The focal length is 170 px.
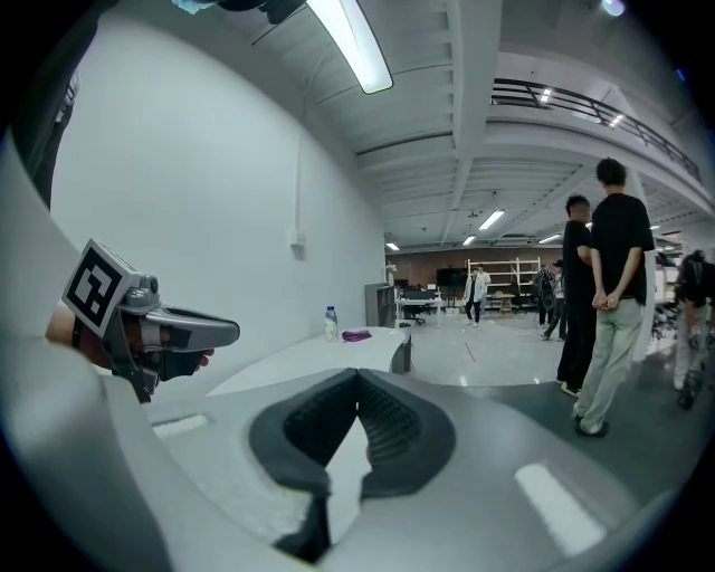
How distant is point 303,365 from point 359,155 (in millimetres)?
2184

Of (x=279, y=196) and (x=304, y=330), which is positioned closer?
(x=279, y=196)

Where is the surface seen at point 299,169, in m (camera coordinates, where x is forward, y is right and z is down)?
(0.906, -0.374, -0.729)

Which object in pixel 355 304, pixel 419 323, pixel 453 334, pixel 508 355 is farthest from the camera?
pixel 419 323

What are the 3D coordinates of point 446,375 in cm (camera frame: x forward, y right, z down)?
(194.8, 116.4, 122.3)

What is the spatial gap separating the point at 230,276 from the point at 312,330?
0.590 m

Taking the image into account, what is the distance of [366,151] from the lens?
1657 mm

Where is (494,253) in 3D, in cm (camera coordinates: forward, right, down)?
(432.2, 415.5, -98.1)

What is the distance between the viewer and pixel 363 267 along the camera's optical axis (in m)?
1.831

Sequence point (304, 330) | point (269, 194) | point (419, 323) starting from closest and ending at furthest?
1. point (269, 194)
2. point (304, 330)
3. point (419, 323)

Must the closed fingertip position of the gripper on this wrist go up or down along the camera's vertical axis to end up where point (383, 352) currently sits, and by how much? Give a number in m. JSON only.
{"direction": "down", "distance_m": 0.265}

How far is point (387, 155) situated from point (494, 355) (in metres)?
3.287

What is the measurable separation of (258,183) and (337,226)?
0.745 meters

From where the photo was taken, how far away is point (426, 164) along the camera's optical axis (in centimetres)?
191.0

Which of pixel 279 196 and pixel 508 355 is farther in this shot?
pixel 508 355

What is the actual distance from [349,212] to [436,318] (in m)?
4.624

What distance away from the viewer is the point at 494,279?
4.464 metres

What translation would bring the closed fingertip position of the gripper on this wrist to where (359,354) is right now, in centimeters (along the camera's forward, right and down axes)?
(63.3, 0.6, 26.9)

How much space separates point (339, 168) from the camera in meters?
1.360

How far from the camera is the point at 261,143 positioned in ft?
2.071

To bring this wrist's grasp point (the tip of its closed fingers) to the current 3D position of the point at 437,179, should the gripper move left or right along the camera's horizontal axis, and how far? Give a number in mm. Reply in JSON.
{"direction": "right", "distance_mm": 1209}

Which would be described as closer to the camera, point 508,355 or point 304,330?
point 304,330

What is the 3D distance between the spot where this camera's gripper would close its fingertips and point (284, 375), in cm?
59.0

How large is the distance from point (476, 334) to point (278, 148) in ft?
14.494

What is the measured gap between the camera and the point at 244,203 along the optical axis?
1.973 ft

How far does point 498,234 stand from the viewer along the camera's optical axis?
4089mm

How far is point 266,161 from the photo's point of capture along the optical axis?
67.8cm
